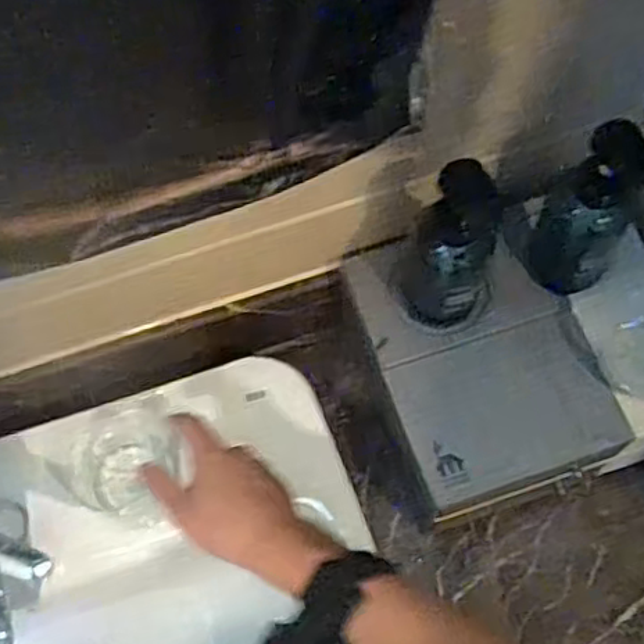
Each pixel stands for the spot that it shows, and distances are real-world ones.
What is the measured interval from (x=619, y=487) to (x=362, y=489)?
9.18 inches

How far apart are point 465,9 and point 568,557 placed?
468mm

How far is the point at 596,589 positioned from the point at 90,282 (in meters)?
0.516

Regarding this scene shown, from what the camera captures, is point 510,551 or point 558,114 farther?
point 510,551

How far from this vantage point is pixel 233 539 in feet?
1.688

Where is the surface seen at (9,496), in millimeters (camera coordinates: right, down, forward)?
(-254, 142, 664)

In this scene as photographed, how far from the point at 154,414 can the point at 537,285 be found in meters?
0.333

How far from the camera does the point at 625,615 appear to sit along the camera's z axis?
0.699 meters

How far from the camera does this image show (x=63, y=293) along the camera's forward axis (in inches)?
27.86

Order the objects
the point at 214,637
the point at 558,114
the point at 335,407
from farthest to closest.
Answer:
the point at 335,407
the point at 214,637
the point at 558,114

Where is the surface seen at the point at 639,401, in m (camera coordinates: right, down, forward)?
(0.251, 0.063, 0.642)

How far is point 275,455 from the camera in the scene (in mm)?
676

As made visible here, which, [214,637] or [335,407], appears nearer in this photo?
[214,637]

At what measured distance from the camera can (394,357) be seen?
67.0 cm

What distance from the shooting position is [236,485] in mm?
540

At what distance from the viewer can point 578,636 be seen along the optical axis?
69.3cm

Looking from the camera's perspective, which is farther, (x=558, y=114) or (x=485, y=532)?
(x=485, y=532)

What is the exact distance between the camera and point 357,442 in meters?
0.769

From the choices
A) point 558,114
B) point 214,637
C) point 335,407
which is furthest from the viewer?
point 335,407

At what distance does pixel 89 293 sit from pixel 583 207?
41.4 centimetres

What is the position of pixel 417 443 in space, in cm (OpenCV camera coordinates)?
(7.4, 9.5, 63.6)

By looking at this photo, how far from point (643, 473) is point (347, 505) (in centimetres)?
29.3

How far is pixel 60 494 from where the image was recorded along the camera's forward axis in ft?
2.192
